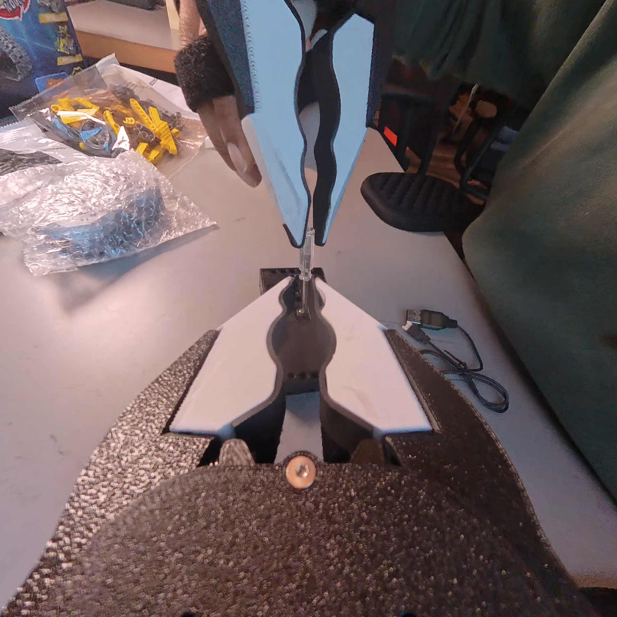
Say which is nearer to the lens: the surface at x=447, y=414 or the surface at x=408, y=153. surface at x=447, y=414
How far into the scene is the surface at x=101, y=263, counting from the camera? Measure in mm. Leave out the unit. 227
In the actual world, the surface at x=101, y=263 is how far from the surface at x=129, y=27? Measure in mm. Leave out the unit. 574
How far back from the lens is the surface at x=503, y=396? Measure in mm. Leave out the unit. 205
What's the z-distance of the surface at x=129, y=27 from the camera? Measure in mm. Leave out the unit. 486
